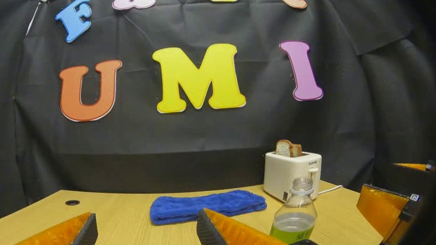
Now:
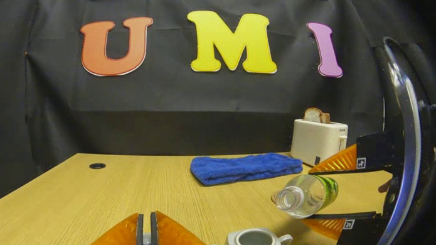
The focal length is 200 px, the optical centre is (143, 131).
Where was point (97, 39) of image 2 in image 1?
[73, 85]
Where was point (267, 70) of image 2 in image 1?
[235, 104]
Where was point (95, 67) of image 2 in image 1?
[71, 113]
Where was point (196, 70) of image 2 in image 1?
[162, 111]
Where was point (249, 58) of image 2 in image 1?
[215, 93]
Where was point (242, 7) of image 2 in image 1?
[209, 37]
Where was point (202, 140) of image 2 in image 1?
[170, 178]
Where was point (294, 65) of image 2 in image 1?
[266, 94]
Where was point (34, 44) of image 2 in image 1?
[20, 88]
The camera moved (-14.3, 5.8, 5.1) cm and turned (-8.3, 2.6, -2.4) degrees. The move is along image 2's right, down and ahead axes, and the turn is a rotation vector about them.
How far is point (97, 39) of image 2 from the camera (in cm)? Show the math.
In image 1: (73, 85)
Lens distortion: too large to triangulate
Depth by eye ≈ 71.0 cm
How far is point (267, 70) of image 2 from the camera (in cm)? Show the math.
In image 1: (235, 104)
Lens distortion: too large to triangulate
Depth by eye ≈ 58.8 cm
